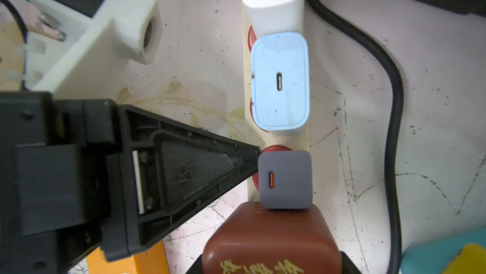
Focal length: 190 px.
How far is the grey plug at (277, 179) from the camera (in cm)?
9.9
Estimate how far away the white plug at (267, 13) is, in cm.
8.7
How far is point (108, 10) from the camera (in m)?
0.092
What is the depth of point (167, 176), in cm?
10.0
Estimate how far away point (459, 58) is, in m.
0.141
